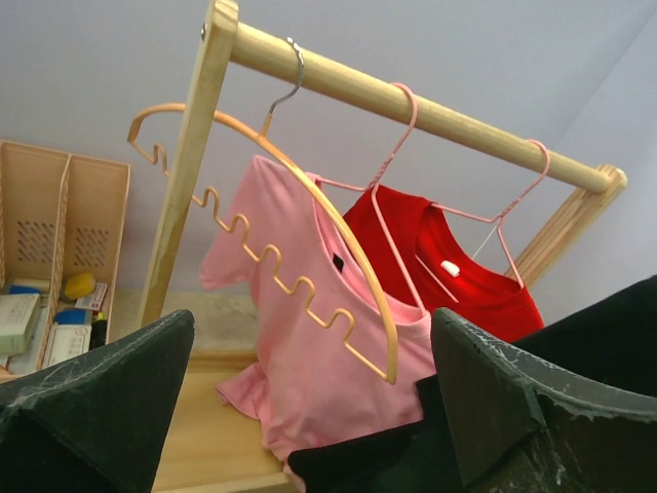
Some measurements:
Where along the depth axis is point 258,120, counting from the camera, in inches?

That's 26.5 inches.

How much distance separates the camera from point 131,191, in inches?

Around 26.6 inches.

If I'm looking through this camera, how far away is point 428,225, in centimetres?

That's 57.4 centimetres.

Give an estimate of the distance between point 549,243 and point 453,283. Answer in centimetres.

16.4 centimetres or so.

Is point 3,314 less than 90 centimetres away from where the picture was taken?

yes

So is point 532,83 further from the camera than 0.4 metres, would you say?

yes

